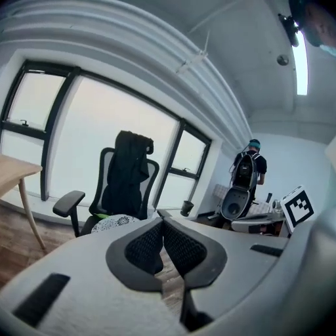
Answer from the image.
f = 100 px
| the cushion near [111, 223] to the spot at pixel [204, 185] straight line (centimeters) | 186.3 |
| Distance (the spot at pixel [157, 145], the spot at pixel [199, 99]) (centimeters) | 94.2 |
| range the spot at pixel [126, 199] to the spot at pixel [206, 93] (centimeters) | 155.7 |
| measured depth of the cushion near [111, 223] (centimeters) | 58.9 |
| farther target (the spot at pixel [126, 199], the spot at pixel [199, 99]) | spot at pixel [199, 99] |
| closest between the spot at pixel [206, 93] and the spot at pixel [204, 185] | spot at pixel [206, 93] |
| depth at the spot at pixel [201, 86] (centimeters) | 103.0 |
| viewer distance to the spot at pixel [196, 174] (centimeters) | 213.9 |
